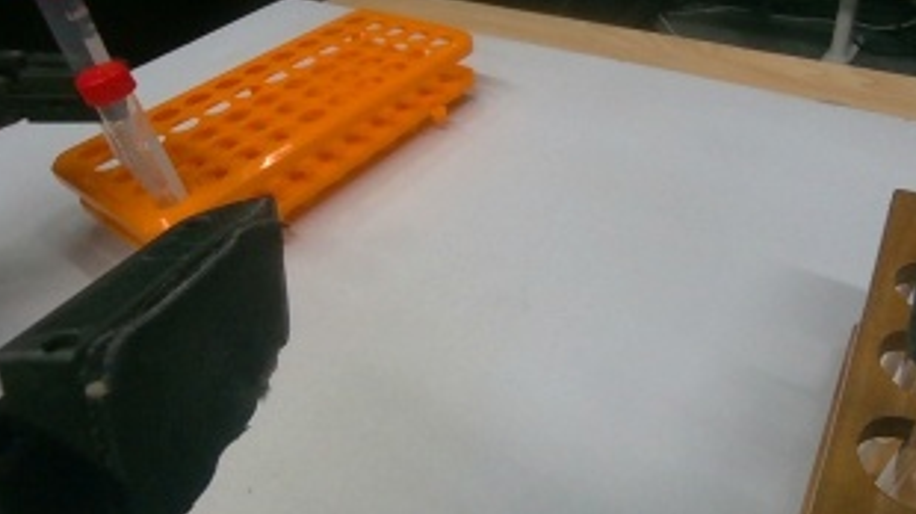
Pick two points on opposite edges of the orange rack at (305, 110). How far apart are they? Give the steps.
Physical size ≈ 24.1 cm
Edge pixels: (104, 221), (470, 41)
Size in pixels = sqrt((470 - 104)^2 + (221 - 41)^2) = 408 px
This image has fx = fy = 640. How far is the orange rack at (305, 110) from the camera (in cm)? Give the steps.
Depth = focal length * physical size / size in pixels = 640 * 24.1 / 408 = 37.8 cm
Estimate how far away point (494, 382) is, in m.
0.273
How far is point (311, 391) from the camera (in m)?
0.278
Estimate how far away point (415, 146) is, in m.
0.428
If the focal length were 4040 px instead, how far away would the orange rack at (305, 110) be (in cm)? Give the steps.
Depth = focal length * physical size / size in pixels = 4040 * 24.1 / 408 = 238.6 cm
